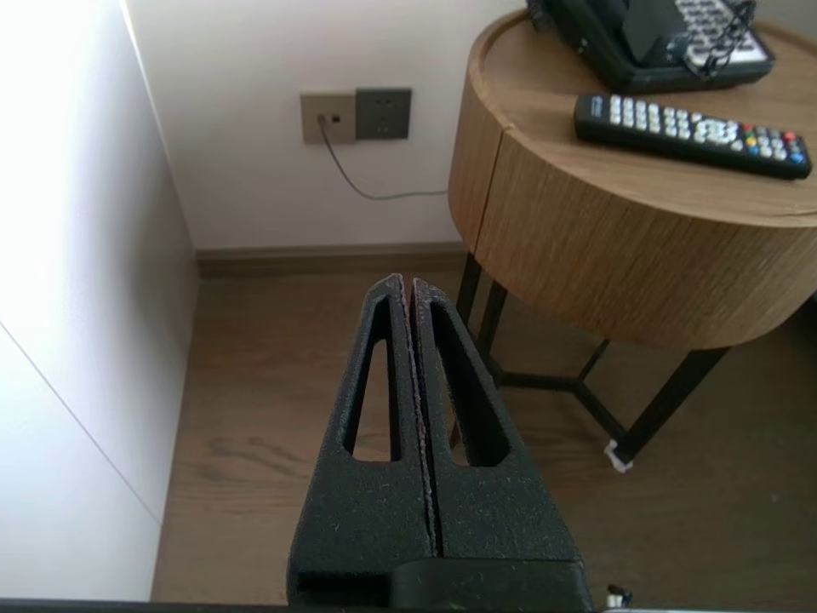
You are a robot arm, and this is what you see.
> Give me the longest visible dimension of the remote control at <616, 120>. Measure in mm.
178mm
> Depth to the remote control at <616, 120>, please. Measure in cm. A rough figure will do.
44cm
